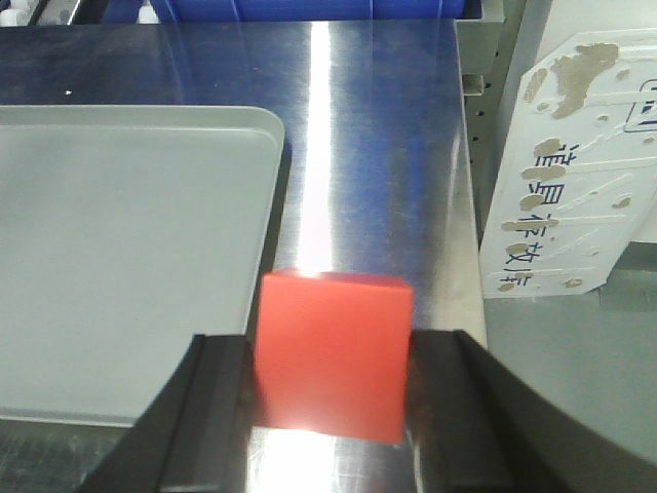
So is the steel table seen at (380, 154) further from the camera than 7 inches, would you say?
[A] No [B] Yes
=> B
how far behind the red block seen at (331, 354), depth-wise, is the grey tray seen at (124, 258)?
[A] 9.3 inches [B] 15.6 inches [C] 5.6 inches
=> A
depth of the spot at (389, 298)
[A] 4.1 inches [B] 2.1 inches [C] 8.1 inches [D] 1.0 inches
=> A
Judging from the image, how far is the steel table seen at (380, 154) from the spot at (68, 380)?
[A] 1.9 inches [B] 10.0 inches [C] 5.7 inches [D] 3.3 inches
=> B
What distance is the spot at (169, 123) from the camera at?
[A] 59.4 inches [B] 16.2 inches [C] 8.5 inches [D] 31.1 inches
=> B
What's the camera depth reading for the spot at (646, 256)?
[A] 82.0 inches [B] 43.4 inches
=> B
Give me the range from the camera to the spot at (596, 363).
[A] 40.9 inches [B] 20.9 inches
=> A
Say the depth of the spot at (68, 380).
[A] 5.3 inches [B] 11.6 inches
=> B
